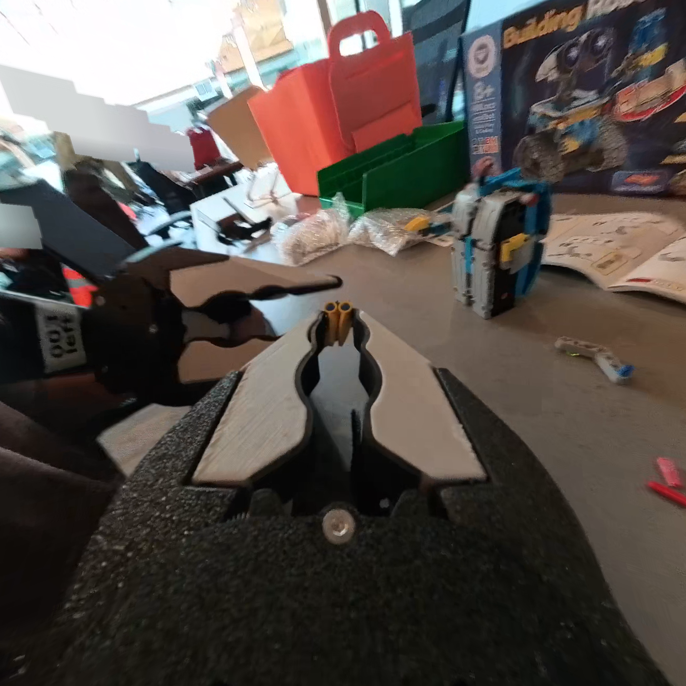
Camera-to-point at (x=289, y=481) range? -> 7.1 cm
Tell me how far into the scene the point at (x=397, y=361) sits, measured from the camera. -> 9.8 cm
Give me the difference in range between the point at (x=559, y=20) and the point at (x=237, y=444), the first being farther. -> 26.8 cm
